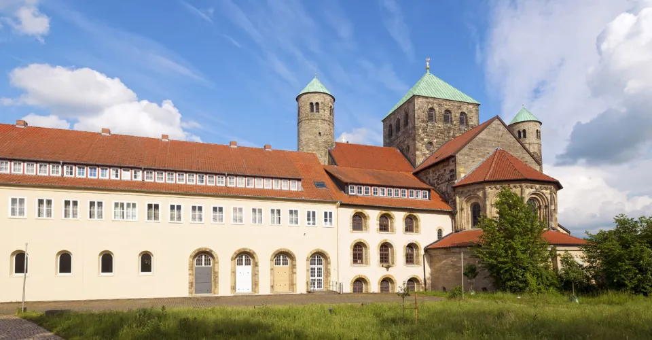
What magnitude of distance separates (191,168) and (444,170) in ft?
73.4

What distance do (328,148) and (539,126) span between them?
3030cm

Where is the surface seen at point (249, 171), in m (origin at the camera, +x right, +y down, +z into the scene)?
(-5.92, 0.08, 41.44)

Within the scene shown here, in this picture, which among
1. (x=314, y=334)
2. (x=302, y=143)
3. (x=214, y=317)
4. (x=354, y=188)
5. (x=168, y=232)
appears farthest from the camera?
(x=302, y=143)

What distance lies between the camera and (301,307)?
26.0 meters

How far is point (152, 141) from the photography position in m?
42.3

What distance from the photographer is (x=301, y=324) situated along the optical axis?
65.5 feet

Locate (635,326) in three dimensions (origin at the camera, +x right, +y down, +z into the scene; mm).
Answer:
(10530, 5328, 18203)

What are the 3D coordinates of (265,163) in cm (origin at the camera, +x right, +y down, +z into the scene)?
(-494, -52, 4347)

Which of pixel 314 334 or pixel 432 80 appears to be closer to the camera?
pixel 314 334

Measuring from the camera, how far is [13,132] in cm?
3825

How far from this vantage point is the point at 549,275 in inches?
1335

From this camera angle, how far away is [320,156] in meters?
54.2

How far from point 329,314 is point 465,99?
41.2 metres

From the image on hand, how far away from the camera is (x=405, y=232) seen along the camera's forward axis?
4450 cm

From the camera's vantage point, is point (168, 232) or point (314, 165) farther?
point (314, 165)

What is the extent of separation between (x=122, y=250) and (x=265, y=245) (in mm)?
9945

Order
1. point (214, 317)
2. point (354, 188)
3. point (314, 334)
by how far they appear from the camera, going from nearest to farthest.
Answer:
point (314, 334) < point (214, 317) < point (354, 188)

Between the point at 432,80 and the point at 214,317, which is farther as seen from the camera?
the point at 432,80

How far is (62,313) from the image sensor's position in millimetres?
23234

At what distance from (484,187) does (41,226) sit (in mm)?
32677

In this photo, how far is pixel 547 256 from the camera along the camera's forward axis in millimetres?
34531

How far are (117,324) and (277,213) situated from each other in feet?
71.0
